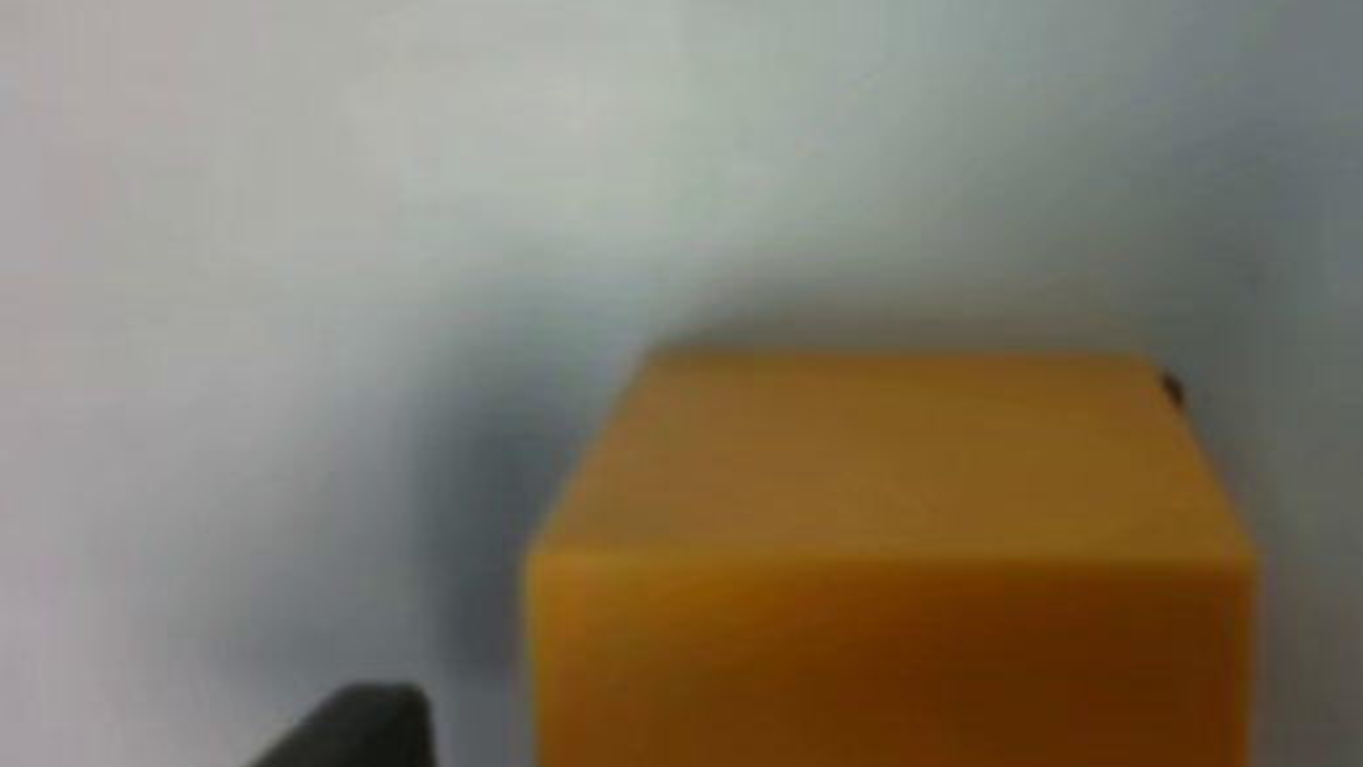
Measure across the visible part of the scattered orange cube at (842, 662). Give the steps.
Actual size ≈ 3.9 cm
Endpoints: (532, 662), (1249, 662)
Size in pixels = 1249 - 532 = 717 px
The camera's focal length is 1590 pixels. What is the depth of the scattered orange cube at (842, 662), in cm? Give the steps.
Depth = focal length * actual size / size in pixels = 1590 * 3.9 / 717 = 8.6 cm
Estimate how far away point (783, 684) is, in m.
0.087
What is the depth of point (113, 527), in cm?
13.2
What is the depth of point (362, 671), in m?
0.135
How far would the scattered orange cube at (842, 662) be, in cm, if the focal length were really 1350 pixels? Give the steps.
Depth = focal length * actual size / size in pixels = 1350 * 3.9 / 717 = 7.3 cm
